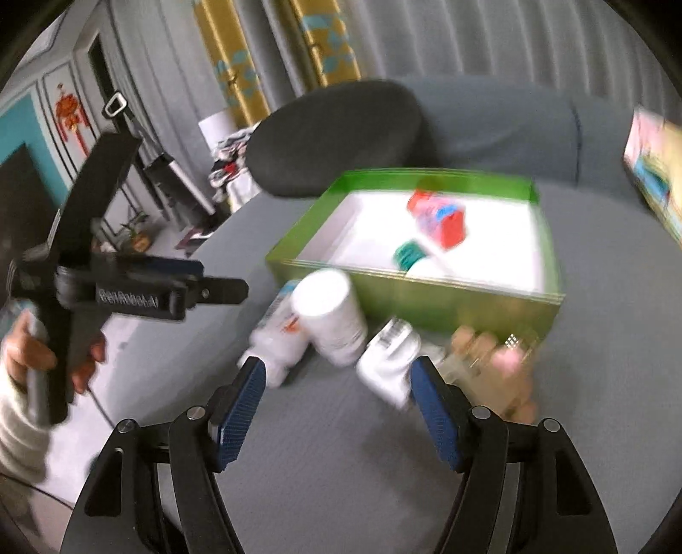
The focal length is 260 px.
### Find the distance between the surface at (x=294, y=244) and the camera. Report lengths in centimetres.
Approximately 29.6 centimetres

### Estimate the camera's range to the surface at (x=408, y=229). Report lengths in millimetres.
Approximately 344 millimetres

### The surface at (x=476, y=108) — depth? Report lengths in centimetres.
Approximately 38.8 centimetres

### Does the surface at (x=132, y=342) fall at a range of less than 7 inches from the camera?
No

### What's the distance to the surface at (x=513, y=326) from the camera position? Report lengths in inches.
Approximately 6.9 inches

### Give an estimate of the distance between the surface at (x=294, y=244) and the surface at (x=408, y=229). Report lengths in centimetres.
Approximately 15.6 centimetres

